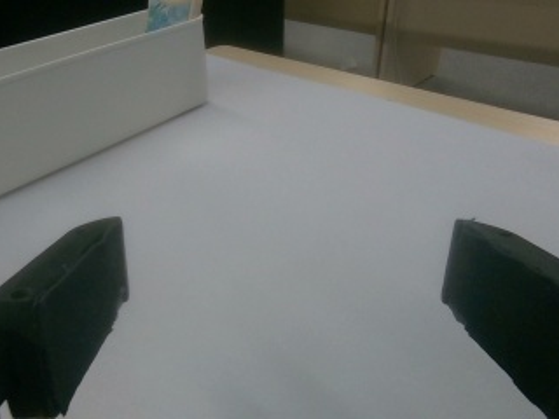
<question>How far from the point at (299, 311) is the point at (55, 154)?
a. 14.6 centimeters b. 26.6 centimeters</question>
<answer>b</answer>
<question>Need depth of the point at (411, 75) from the camera.
a. 205.7 centimeters b. 352.6 centimeters</question>
<answer>a</answer>
<question>depth of the point at (346, 334)
a. 9.7 centimeters b. 44.9 centimeters c. 20.9 centimeters</question>
<answer>c</answer>
<question>At what distance from the camera does the point at (299, 311) appear?
a. 10.2 centimeters b. 15.1 centimeters c. 22.1 centimeters</question>
<answer>c</answer>
<question>Distance of the point at (346, 334) relative to the point at (549, 199)?
a. 31.3 centimeters b. 19.3 centimeters</question>
<answer>b</answer>
